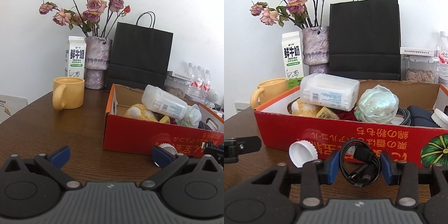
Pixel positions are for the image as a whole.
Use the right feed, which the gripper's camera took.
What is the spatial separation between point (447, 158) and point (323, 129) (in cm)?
15.7

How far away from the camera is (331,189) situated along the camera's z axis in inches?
7.04

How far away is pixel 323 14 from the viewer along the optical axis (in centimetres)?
62.6

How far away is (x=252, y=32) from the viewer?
0.83 metres

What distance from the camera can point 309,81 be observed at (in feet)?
0.82

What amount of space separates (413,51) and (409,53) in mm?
12

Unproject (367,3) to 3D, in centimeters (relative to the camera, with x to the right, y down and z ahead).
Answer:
(9.2, -36.8, 45.6)

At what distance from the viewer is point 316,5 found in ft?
1.60

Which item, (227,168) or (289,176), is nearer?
(289,176)

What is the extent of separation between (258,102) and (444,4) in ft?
2.34

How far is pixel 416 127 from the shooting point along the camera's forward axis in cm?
15.6

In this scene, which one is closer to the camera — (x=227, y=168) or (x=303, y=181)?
(x=303, y=181)

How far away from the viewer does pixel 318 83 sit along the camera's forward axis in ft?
0.80

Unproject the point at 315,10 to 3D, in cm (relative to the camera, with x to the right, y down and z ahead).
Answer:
(-8.7, -36.0, 50.0)

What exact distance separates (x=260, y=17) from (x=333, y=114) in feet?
1.68

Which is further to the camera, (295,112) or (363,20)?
(363,20)

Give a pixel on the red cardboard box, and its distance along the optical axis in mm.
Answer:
(338, 130), 195 mm

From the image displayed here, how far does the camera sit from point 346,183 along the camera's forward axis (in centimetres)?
18.6
